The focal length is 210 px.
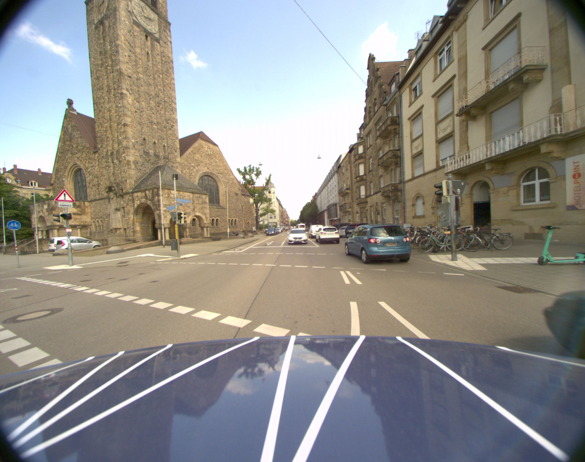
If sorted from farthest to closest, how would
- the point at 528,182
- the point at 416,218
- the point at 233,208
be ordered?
the point at 233,208
the point at 416,218
the point at 528,182

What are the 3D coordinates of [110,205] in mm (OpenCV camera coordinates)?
(-23380, -3582, 26243)

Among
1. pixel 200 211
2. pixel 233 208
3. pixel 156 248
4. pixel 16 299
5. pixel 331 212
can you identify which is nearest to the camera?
pixel 16 299

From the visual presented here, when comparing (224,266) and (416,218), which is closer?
(224,266)

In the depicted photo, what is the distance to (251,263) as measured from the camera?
34.4 ft

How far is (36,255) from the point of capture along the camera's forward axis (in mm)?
22700

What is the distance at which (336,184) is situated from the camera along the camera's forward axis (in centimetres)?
5683

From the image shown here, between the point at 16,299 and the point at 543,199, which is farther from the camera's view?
the point at 543,199

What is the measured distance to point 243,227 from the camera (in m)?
46.8

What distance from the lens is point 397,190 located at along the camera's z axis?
73.9ft

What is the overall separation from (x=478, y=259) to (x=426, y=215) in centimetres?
1144

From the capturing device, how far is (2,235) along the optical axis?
30824mm

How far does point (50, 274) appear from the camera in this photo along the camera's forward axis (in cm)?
1057

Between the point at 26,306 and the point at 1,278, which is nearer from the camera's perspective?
the point at 26,306

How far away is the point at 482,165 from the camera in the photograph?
38.3 feet

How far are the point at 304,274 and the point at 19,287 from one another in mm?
10585

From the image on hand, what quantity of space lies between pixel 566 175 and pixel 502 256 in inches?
185

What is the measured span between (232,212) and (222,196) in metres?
3.80

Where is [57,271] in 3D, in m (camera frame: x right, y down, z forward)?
(-13.04, 2.13, 11.37)

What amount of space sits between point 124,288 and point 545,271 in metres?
12.9

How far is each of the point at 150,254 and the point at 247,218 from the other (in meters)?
33.2

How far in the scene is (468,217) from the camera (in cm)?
1389

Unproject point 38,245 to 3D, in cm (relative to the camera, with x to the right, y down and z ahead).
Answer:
(-3110, 149, 2499)
